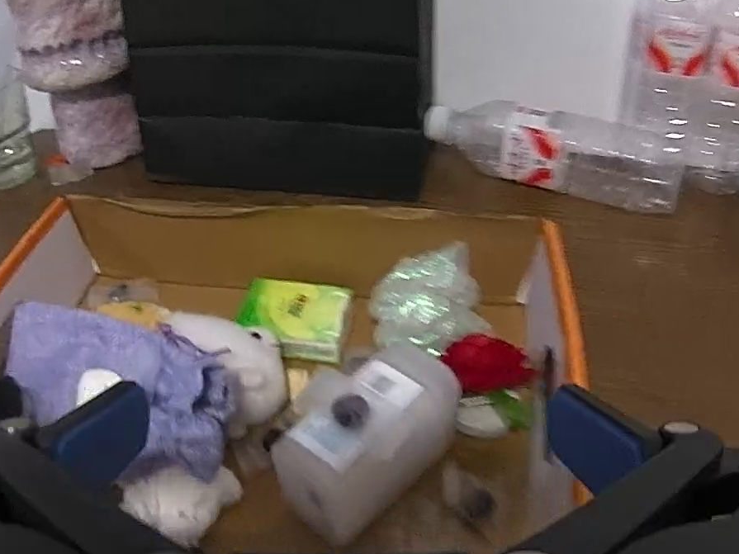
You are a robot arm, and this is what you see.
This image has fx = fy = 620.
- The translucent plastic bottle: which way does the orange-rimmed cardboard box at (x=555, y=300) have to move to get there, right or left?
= left
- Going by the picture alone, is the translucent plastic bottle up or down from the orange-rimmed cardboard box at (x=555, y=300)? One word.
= down
